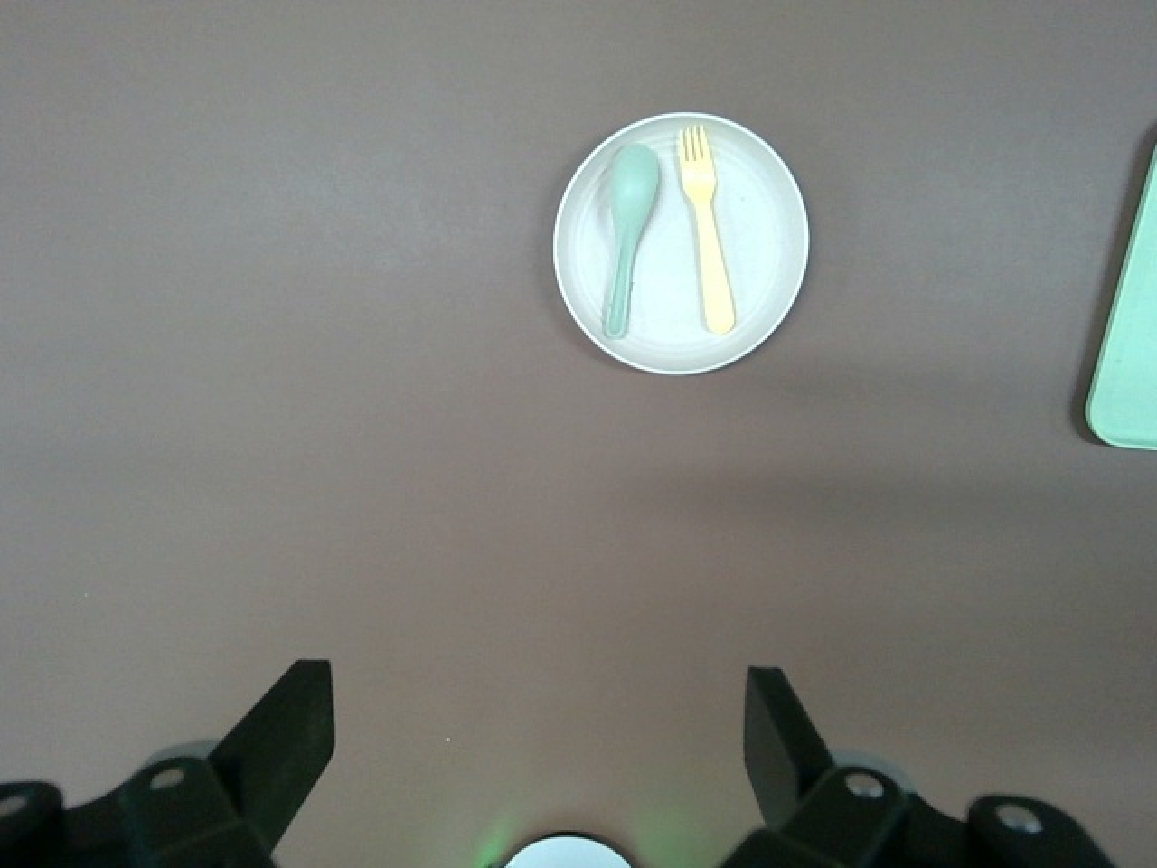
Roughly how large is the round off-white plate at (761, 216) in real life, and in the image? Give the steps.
Real size: about 20.3 cm
Edges: (681, 113), (681, 373)
Apparent size = 373 - 113 = 260 px
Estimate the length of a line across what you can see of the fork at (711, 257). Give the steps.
Real size: about 16.2 cm
Edges: (690, 128), (724, 333)
Apparent size = sqrt((724 - 690)^2 + (333 - 128)^2) = 208 px
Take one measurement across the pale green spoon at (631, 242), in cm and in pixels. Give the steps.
Real size: about 13.3 cm
Edges: (628, 316), (636, 144)
Apparent size = sqrt((636 - 628)^2 + (316 - 144)^2) = 172 px
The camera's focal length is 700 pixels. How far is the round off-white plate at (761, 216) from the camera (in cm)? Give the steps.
Depth = focal length * real size / apparent size = 700 * 20.3 / 260 = 54.7 cm
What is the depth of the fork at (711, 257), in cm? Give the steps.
Depth = focal length * real size / apparent size = 700 * 16.2 / 208 = 54.5 cm
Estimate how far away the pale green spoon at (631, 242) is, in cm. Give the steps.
Depth = focal length * real size / apparent size = 700 * 13.3 / 172 = 54.1 cm
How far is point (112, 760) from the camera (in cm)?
69.9
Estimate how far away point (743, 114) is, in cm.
54.9
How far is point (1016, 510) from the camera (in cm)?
61.0
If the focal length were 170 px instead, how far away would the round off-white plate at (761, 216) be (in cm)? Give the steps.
Depth = focal length * real size / apparent size = 170 * 20.3 / 260 = 13.3 cm
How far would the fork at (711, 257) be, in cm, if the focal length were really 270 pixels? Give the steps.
Depth = focal length * real size / apparent size = 270 * 16.2 / 208 = 21.0 cm
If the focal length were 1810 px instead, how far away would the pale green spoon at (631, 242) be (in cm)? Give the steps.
Depth = focal length * real size / apparent size = 1810 * 13.3 / 172 = 140.0 cm
